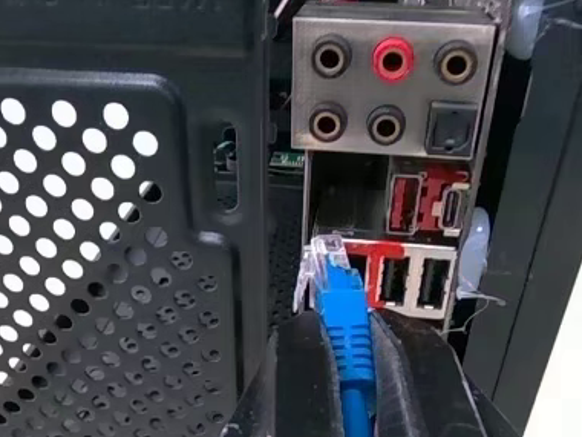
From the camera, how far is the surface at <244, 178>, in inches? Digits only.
4.8
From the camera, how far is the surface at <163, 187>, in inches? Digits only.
4.8
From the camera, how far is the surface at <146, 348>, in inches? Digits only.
5.8
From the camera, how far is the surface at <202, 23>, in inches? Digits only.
4.3
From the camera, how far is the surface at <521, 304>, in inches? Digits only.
5.4
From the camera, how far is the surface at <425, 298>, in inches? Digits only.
5.6
